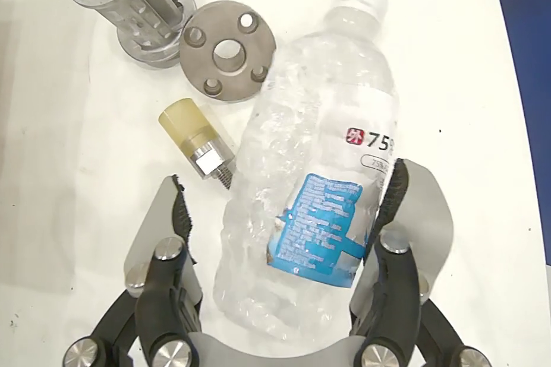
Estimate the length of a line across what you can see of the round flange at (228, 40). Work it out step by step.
Physical size ≈ 5.7 cm
Opposite edges: (211, 96), (240, 3)
Size in the image = sqrt((240 - 211)^2 + (96 - 3)^2) = 97 px
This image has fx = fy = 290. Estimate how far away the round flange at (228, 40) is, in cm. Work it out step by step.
Distance from the camera = focal length * physical size / size in the image = 290 * 5.7 / 97 = 17.0 cm
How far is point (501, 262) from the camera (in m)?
0.165
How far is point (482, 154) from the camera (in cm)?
17.1
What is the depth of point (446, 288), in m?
0.169
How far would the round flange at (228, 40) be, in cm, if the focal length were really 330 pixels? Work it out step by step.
Distance from the camera = focal length * physical size / size in the image = 330 * 5.7 / 97 = 19.4 cm
